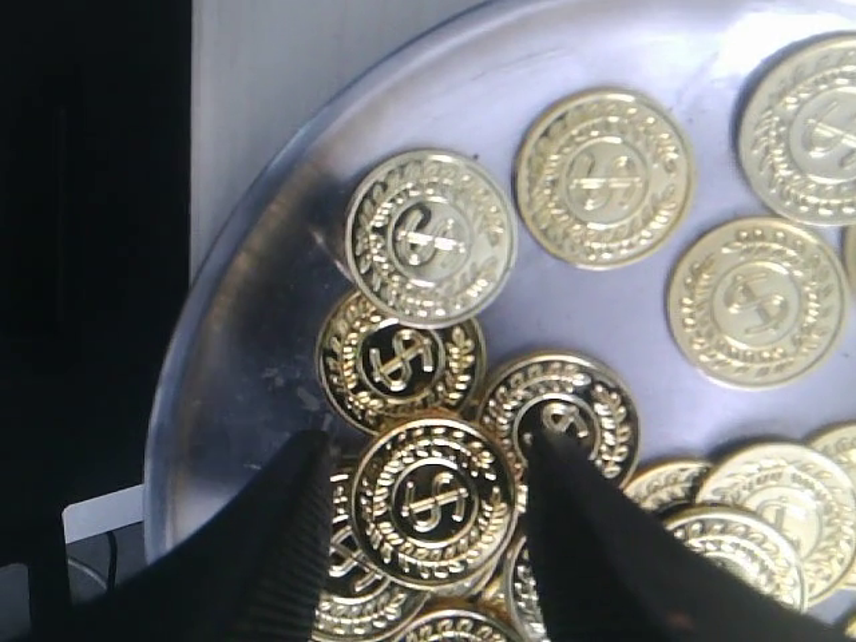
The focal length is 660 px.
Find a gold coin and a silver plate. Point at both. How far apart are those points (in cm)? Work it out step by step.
Gold coin: pixel (605, 161), depth ~ 12.9 cm
Silver plate: pixel (464, 90), depth ~ 12.5 cm
Difference in the image plane ~ 3.0 cm
Depth difference = 12.9 - 12.5 = 0.4 cm
Total distance = sqrt(difference in the image plane**2 + depth difference**2) = sqrt(3.0**2 + 0.4**2) = 3.0 cm
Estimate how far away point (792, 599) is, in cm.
13.2
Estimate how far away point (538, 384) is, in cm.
13.4
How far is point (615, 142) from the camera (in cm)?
12.9
